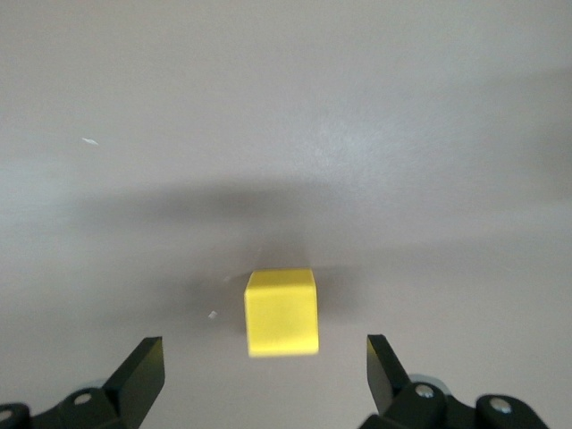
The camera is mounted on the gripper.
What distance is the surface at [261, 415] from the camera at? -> 29.7 centimetres
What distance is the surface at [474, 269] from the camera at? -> 28.0 centimetres
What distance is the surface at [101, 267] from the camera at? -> 28.4 centimetres
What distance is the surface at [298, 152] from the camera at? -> 27.1 centimetres
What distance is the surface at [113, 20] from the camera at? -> 26.1 centimetres
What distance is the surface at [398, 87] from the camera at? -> 26.4 centimetres
